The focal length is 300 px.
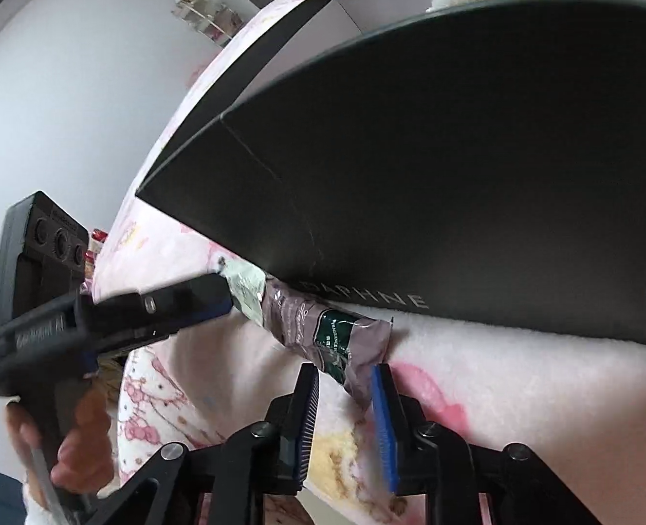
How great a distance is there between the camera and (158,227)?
318 mm

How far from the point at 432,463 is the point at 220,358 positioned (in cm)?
13.6

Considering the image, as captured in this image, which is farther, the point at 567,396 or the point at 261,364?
the point at 261,364

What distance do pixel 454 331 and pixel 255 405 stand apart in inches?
4.08

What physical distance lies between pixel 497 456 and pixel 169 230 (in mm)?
329

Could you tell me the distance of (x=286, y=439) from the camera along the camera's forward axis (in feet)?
0.228

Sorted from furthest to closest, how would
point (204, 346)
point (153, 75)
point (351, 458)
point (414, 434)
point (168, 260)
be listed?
point (153, 75)
point (168, 260)
point (204, 346)
point (351, 458)
point (414, 434)

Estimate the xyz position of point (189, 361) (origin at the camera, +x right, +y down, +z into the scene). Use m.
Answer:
(-0.089, 0.063, 0.177)

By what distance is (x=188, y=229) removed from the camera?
0.265 metres

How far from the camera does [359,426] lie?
9.9 cm

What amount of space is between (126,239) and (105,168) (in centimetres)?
173.7

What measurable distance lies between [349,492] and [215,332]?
11.9cm

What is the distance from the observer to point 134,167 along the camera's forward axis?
66.04 inches

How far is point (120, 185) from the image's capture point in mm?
1624

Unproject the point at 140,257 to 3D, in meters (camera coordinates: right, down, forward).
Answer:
(-0.209, -0.011, 0.299)

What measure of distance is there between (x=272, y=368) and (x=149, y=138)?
7.221 ft

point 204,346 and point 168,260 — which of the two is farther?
point 168,260

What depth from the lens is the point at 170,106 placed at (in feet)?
5.862

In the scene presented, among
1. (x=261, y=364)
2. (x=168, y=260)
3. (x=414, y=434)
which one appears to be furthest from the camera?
(x=168, y=260)

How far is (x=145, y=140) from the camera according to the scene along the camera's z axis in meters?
1.705

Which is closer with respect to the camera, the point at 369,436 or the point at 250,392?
the point at 369,436

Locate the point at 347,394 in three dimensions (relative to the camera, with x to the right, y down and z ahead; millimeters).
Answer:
(9, 51, 108)

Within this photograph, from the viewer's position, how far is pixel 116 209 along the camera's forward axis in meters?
1.615
